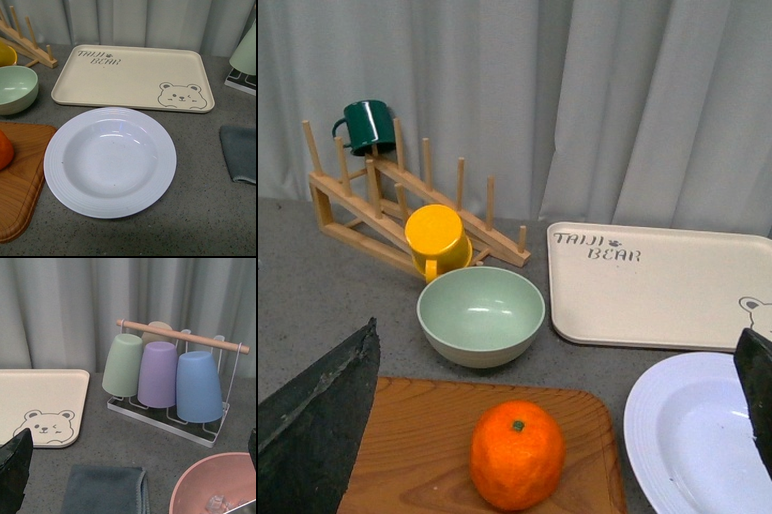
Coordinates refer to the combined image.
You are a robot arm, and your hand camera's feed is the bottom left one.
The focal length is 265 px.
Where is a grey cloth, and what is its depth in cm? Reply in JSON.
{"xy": [103, 498], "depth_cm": 37.8}
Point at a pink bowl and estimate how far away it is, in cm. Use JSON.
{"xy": [220, 492], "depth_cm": 34.4}
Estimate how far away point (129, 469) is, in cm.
40.4
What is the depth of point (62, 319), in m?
0.638
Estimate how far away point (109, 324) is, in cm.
67.4
